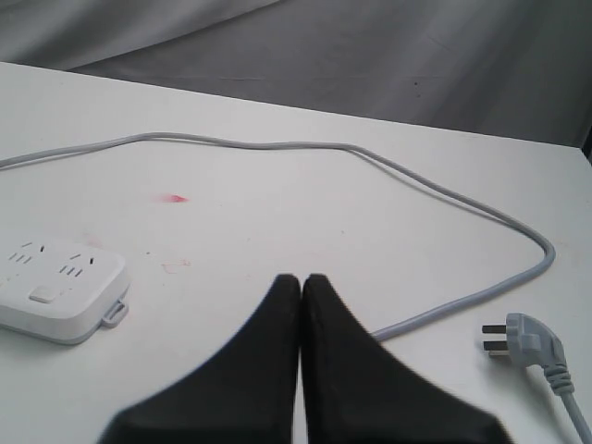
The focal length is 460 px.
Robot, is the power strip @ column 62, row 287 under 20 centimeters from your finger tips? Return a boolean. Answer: false
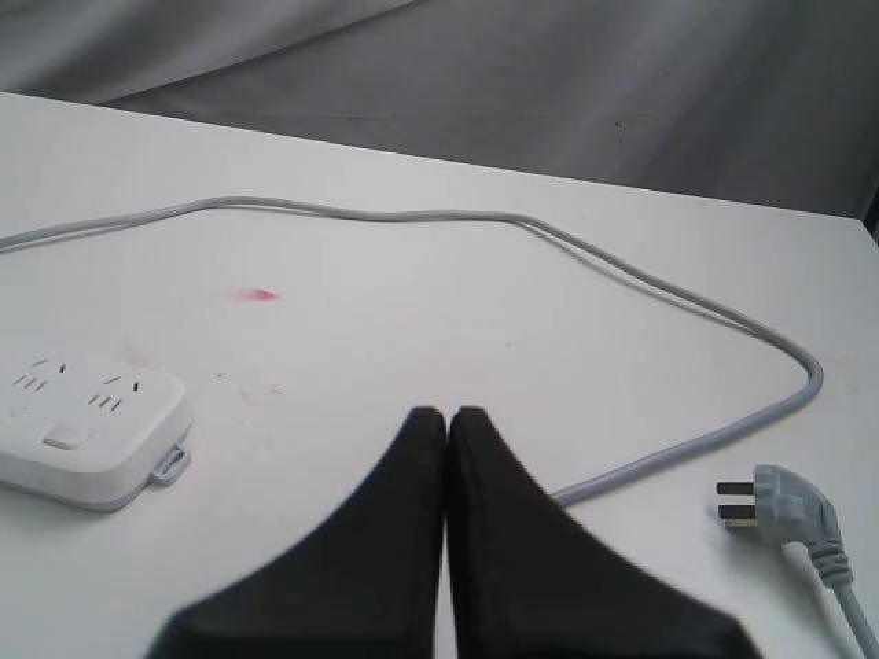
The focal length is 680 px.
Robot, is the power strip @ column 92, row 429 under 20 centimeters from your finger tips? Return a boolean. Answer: false
